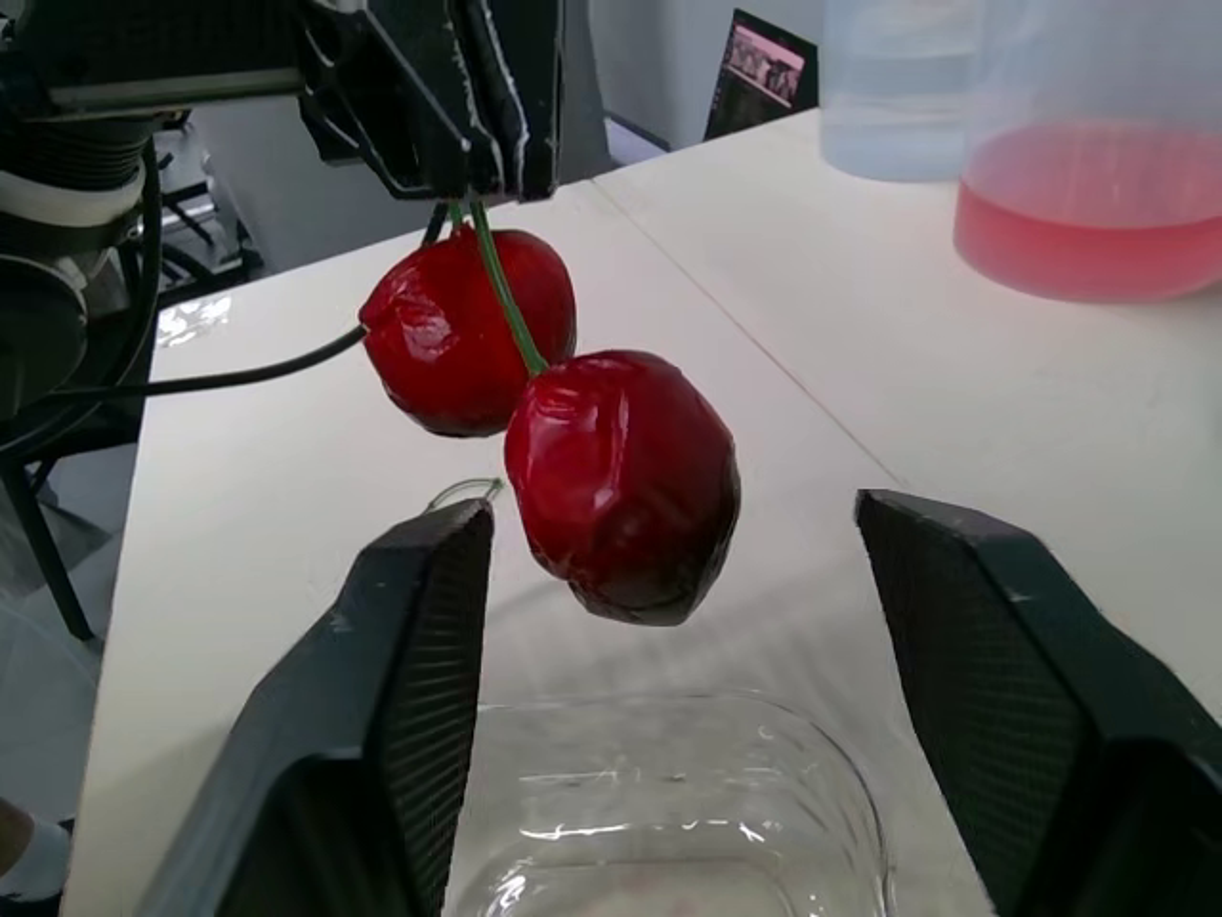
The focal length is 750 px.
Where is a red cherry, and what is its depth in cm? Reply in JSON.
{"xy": [621, 467], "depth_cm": 8.2}
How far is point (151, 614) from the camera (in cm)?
38.8
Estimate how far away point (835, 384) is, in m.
0.436
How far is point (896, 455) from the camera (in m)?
0.386
